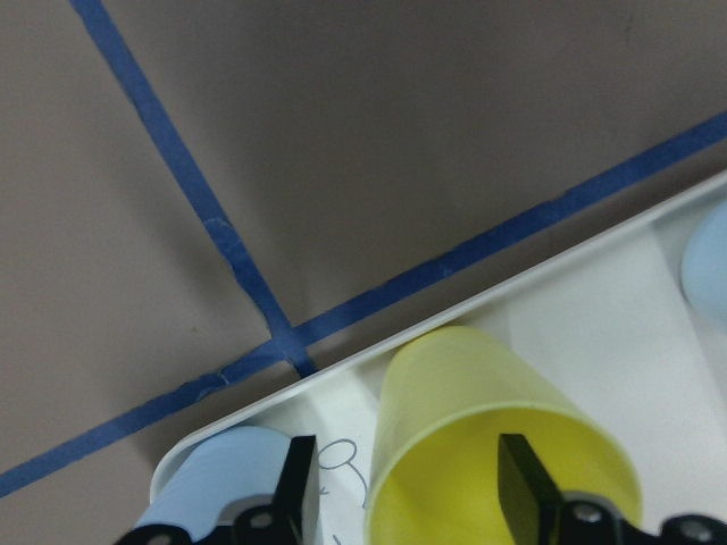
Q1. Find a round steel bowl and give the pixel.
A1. round steel bowl not visible

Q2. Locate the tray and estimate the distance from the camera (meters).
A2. column 592, row 329, 0.220 m

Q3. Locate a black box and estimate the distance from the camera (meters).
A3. no black box in this image

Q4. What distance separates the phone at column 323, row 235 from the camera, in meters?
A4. not in frame

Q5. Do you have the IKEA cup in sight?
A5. yes

